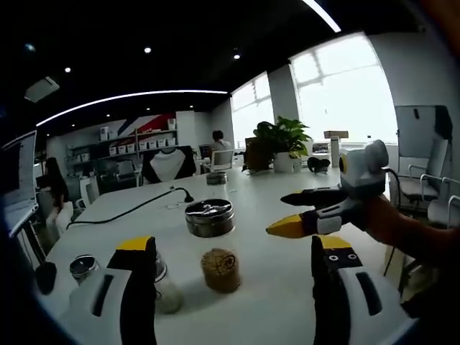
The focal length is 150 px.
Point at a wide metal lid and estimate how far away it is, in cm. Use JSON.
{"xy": [209, 217], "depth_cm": 13.7}
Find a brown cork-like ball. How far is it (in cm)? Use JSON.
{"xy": [221, 269], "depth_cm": 14.6}
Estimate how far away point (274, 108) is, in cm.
284.3
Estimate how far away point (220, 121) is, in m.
4.926
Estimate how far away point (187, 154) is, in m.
1.193
